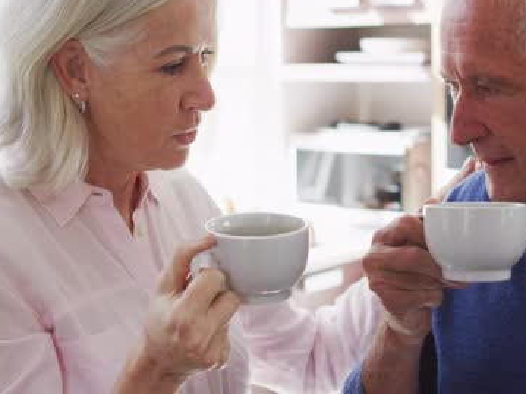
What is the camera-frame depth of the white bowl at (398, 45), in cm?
347.5
